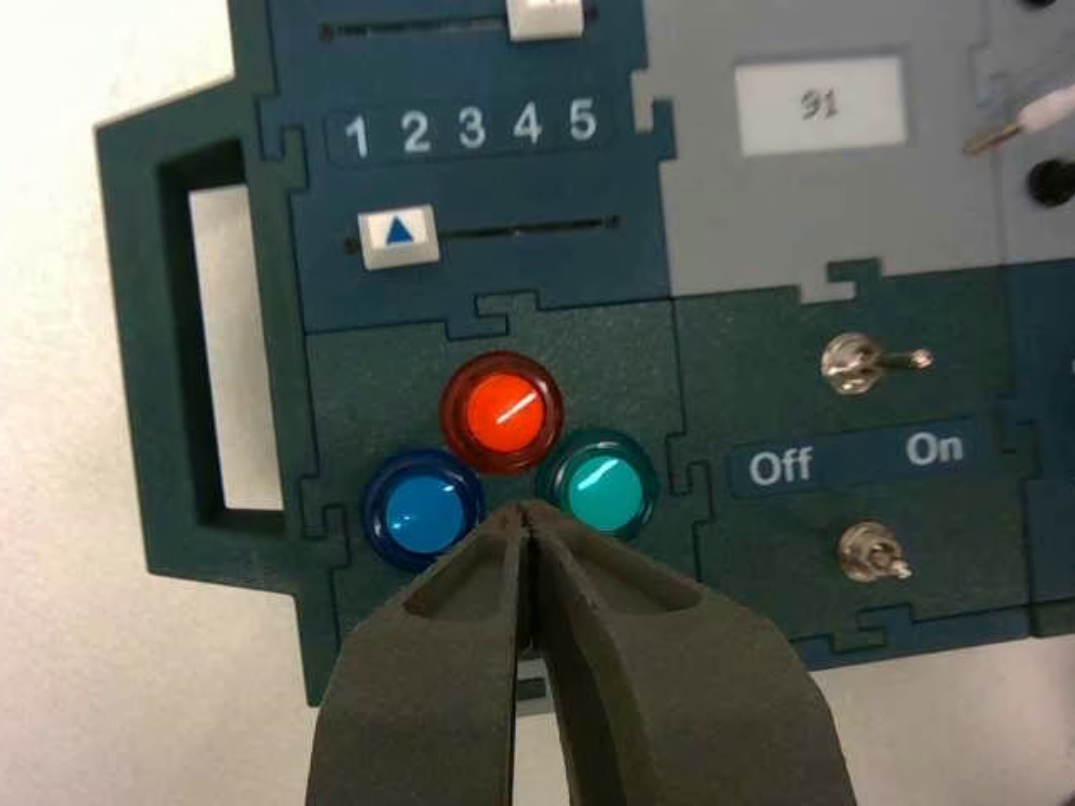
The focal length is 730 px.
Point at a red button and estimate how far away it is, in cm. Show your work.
Position in the image: (504, 412)
Opposite edges: (501, 351), (501, 474)
Apparent size = 474 - 351 = 123 px
Actual size: about 3.3 cm
Depth = focal length * actual size / apparent size = 730 * 3.3 / 123 = 19.6 cm
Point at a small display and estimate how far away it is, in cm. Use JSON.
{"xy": [820, 106], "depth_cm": 20.6}
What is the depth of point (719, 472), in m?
0.20
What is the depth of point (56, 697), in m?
0.28
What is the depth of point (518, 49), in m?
0.20
